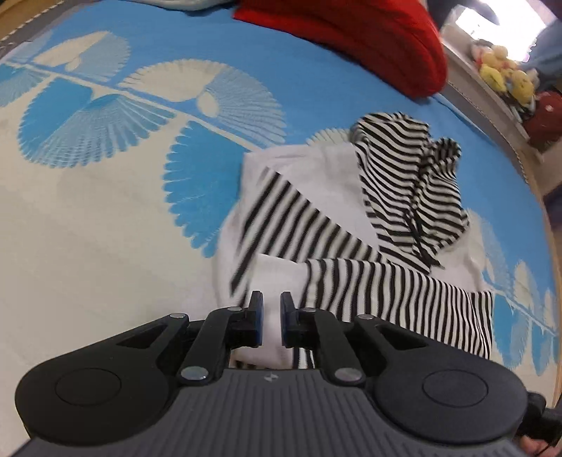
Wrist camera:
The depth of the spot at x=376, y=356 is 7.0 cm.
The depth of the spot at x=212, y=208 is 28.2 cm.
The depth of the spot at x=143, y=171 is 27.1 cm.
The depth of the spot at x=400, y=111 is 52.6 cm.
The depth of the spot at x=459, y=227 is 35.4 cm.
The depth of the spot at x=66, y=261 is 20.6 cm.
